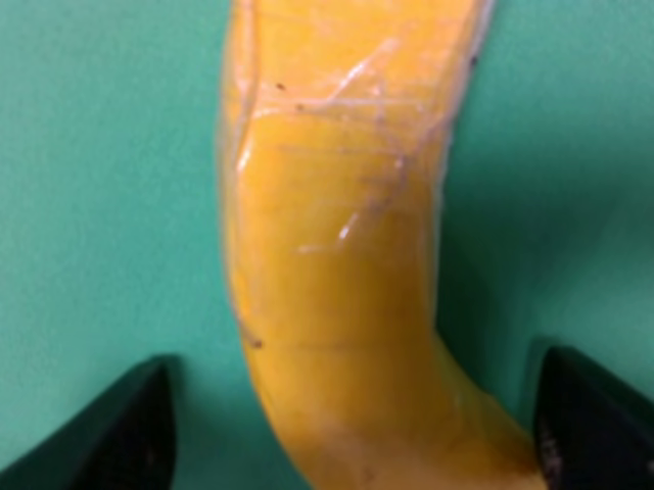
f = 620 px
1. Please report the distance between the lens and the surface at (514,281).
Looks like 0.119 m.
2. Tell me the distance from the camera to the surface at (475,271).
I'd say 0.118 m.
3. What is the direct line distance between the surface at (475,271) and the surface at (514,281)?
It's about 0.008 m.
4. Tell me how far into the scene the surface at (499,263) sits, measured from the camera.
Roughly 0.117 m from the viewpoint.
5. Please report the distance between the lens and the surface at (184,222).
About 0.113 m from the camera.
